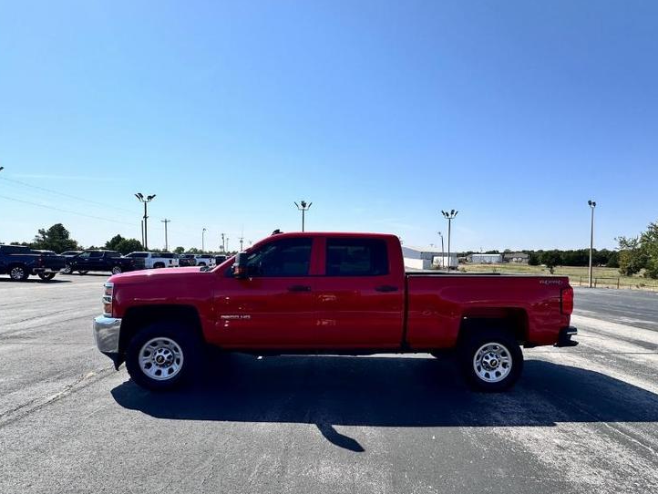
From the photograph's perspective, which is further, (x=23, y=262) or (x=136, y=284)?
(x=23, y=262)

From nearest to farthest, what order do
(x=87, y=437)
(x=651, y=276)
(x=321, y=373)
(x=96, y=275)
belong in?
(x=87, y=437) → (x=321, y=373) → (x=96, y=275) → (x=651, y=276)

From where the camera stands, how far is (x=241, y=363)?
6556 millimetres

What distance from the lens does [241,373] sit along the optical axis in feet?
19.4

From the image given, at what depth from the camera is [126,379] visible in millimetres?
5570

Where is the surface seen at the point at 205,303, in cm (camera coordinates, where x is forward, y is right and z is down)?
(507, -152, 72)

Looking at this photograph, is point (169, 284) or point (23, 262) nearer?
point (169, 284)

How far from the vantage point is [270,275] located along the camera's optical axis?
5139 millimetres

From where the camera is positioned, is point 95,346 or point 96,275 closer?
point 95,346

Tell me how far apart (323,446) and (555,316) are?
11.4ft

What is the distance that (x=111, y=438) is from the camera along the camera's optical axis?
3.73 m

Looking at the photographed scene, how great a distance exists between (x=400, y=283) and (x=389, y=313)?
40 centimetres

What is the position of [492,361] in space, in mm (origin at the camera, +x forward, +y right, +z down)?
(5033, 2123, 1492)

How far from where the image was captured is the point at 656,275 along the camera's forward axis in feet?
162

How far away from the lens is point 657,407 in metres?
4.40

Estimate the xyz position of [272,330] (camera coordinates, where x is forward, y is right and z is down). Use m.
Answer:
(5.04, -0.70, 1.06)

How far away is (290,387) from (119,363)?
87.2 inches

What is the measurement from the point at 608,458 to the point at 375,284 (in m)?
2.88

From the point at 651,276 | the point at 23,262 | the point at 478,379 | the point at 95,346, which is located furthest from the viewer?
the point at 651,276

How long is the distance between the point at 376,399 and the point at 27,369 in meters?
5.03

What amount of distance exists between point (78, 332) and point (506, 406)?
8616mm

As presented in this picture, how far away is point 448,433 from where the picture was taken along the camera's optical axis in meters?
3.77

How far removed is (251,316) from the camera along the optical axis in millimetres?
5036
